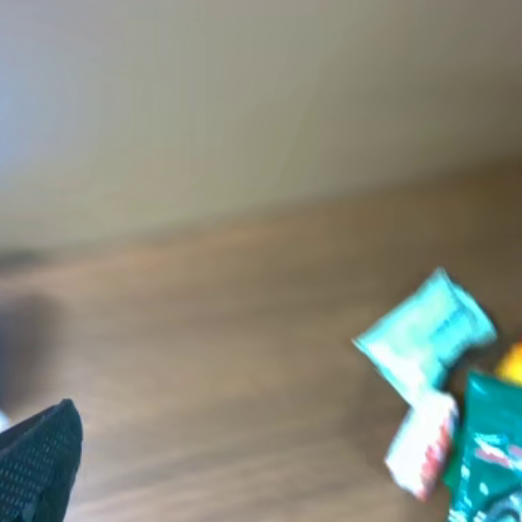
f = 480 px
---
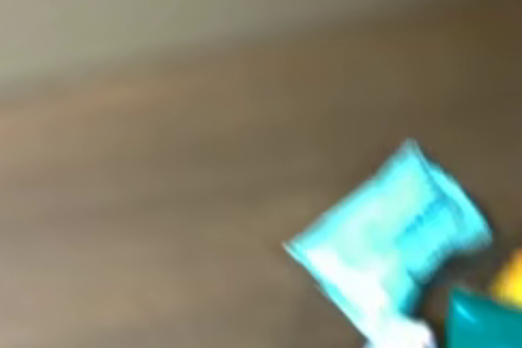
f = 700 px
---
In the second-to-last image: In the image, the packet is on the right.
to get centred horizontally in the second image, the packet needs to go left.
